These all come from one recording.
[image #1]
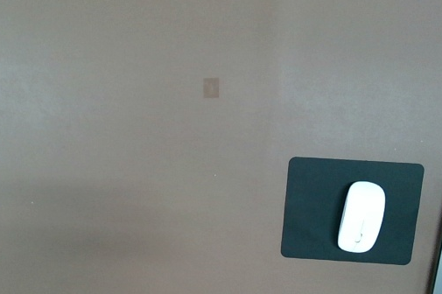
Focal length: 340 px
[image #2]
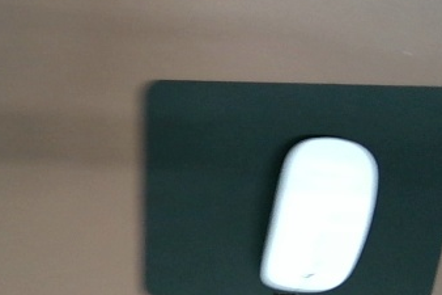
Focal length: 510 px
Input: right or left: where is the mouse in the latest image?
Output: Right.
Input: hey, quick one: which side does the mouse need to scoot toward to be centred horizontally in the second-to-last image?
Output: Left.
